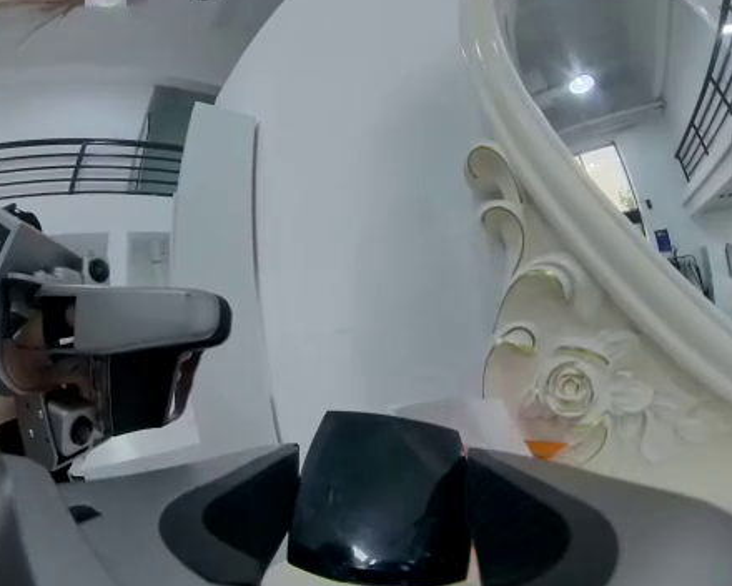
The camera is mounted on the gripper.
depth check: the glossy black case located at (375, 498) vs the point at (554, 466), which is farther glossy black case located at (375, 498)
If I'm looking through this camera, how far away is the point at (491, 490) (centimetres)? 6.6
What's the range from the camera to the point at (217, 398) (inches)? 24.9
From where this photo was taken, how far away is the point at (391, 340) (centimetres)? 34.8
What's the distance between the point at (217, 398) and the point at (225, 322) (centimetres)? 68.7
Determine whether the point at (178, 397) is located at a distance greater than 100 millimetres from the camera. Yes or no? yes
